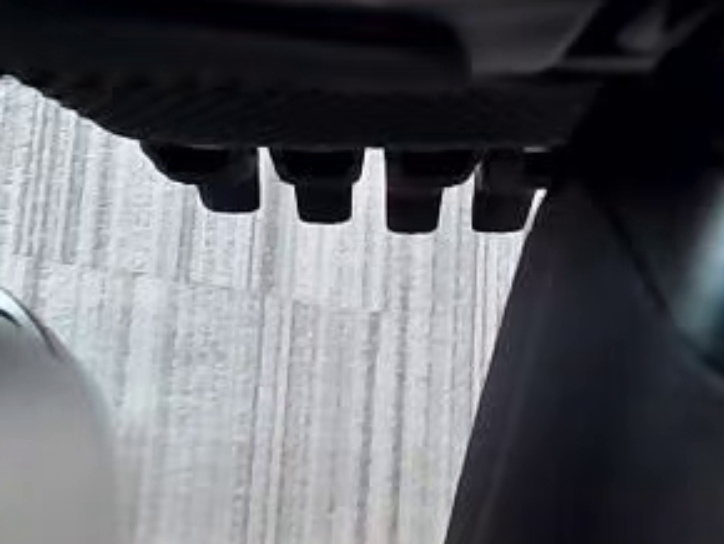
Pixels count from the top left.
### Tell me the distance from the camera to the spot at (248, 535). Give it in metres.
Approximately 0.551 m.

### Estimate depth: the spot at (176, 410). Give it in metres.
Approximately 0.547 m.

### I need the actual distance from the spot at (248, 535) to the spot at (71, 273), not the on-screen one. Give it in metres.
Approximately 0.232 m.

